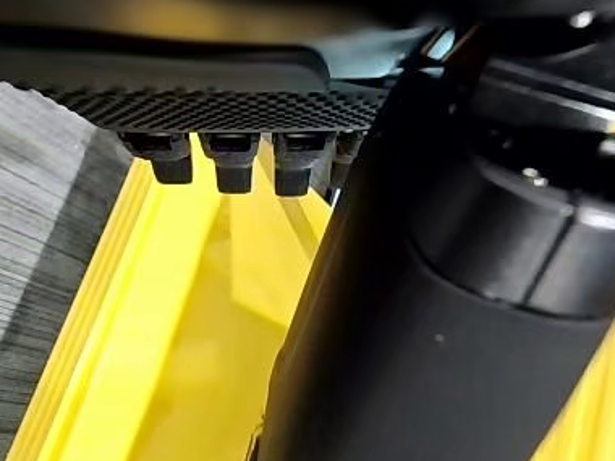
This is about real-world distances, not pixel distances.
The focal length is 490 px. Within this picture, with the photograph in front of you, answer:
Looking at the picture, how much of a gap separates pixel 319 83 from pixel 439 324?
33 mm

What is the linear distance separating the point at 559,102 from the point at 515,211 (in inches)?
0.62

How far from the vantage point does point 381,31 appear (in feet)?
0.179

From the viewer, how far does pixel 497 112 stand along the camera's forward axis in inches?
2.16

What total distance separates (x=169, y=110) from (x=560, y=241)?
0.062 m

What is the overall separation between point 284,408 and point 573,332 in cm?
3.9

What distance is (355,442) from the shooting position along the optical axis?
2.47 inches

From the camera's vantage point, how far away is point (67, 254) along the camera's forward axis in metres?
0.626

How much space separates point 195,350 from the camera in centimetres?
52.0

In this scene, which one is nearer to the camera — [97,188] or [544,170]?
[544,170]

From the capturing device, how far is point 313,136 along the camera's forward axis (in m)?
0.124

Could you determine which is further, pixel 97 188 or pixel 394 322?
pixel 97 188

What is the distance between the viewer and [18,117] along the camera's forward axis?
1.810ft

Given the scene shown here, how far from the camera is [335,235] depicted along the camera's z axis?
0.066 metres

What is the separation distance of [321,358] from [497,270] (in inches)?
0.98

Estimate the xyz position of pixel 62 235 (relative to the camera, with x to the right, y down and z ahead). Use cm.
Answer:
(-32.1, 0.7, 61.7)

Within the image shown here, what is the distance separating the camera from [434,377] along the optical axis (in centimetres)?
5.7

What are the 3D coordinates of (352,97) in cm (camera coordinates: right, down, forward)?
(0.7, -2.1, 7.7)

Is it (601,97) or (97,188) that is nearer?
(601,97)

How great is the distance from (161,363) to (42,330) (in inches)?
9.28

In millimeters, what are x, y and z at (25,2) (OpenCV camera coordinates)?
(-29, -24, 48)
